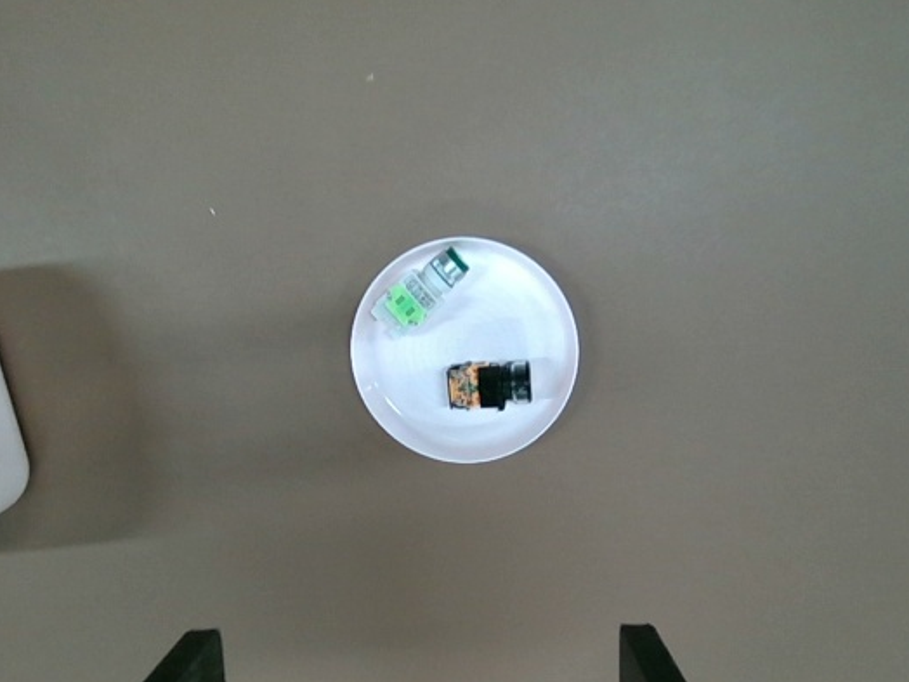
How far does the camera sit from the orange switch at <490, 386>? Tell me briefly.
Answer: The orange switch at <490, 386> sits about 536 mm away.
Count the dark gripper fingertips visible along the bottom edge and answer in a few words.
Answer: Two fingertips
Is the small white plate at <425, 420> less than 200 mm from where the fingers end?
Answer: no
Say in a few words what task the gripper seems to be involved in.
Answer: Sorting small parts
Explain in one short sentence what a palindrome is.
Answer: A palindrome is a word or phrase that reads the same forwards and backwards.
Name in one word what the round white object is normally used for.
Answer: Eating
Say whether the arm needs to shift left or right to align with the orange switch at <490, 386>. Tell me briefly.
Answer: I'm going with right.
Is the orange switch at <490, 386> higher or lower than the gripper's aim point in the wrist camera, and by what distance? Tell me briefly.
Answer: It's 23 mm up.
